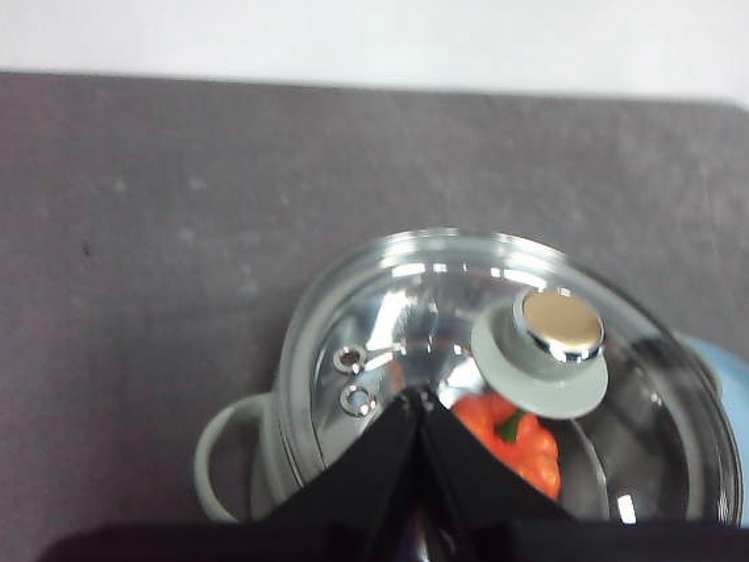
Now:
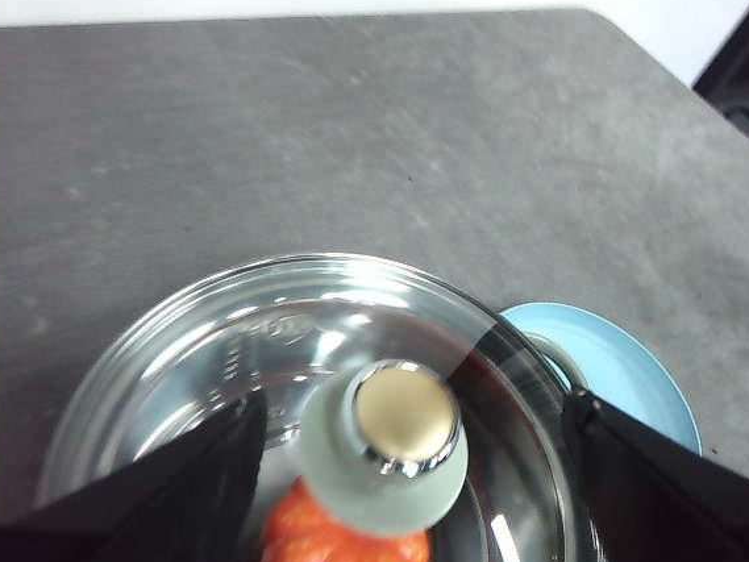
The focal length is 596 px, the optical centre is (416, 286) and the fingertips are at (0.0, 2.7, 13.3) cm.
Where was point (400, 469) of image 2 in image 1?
[559, 355]
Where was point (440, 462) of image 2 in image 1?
[591, 358]
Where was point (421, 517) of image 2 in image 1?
[571, 406]
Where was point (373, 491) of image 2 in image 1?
[535, 379]
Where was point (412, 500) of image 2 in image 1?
[564, 392]
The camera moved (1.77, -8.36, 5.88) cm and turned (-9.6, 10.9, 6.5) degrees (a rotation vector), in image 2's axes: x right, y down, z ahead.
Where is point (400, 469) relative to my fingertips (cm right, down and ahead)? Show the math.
Match in image 1: (559, 355)
Lens distortion: small
Without the rotation = (559, 355) rotated by (9.6, -10.9, -6.5) degrees = (444, 244)
Disparity in y = 244 - 469 = -225 px
Pixels from centre = 244 - 286 = -42 px
Depth = (focal length * move down - pixels from centre * move ahead) / disparity = (596 * (-8.36) - (-42) * 5.88) / (-225) = (-4982.56 - (-246.96)) / (-225) = -4735.6 / (-225) = 21.0 cm
Right of the camera = (x - centre x) * depth / focal length = (400 - 416) * 21.0 / 596 = -0.6 cm
Down from the camera = (y - centre y) * depth / focal length = (469 - 286) * 21.0 / 596 = 6.4 cm
Offset = (right, down, depth) - fingertips = (-0.6, 6.4, 21.0) - (0.0, 2.7, 13.3) = (-0.6, 3.7, 7.7) cm
Is that point where the fingertips would close? no
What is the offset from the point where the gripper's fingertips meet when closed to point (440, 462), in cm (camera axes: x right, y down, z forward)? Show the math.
Match in image 1: (591, 358)
Lens distortion: small
Without the rotation = (591, 358) rotated by (9.6, -10.9, -6.5) degrees = (474, 244)
Disparity in y = 244 - 462 = -218 px
Pixels from centre = 244 - 286 = -42 px
Depth = (focal length * move down - pixels from centre * move ahead) / disparity = (596 * (-8.36) - (-42) * 5.88) / (-218) = (-4982.56 - (-246.96)) / (-218) = -4735.6 / (-218) = 21.7 cm
Right of the camera = (x - centre x) * depth / focal length = (440 - 416) * 21.7 / 596 = 0.9 cm
Down from the camera = (y - centre y) * depth / focal length = (462 - 286) * 21.7 / 596 = 6.4 cm
Offset = (right, down, depth) - fingertips = (0.9, 6.4, 21.7) - (0.0, 2.7, 13.3) = (0.9, 3.7, 8.4) cm
Is that point where the fingertips would close? no
